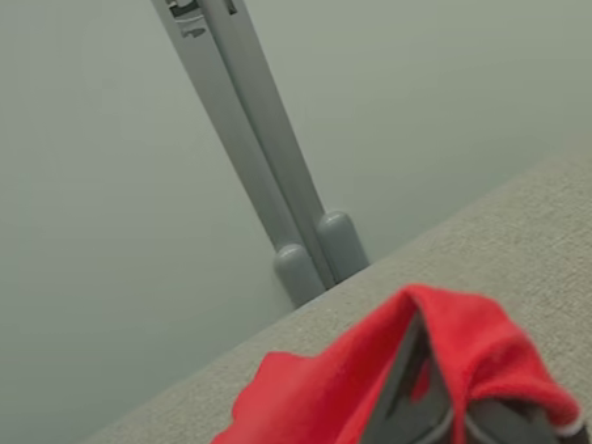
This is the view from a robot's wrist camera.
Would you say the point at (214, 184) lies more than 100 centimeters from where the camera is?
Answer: no
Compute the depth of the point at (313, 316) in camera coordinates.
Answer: 15.0 inches
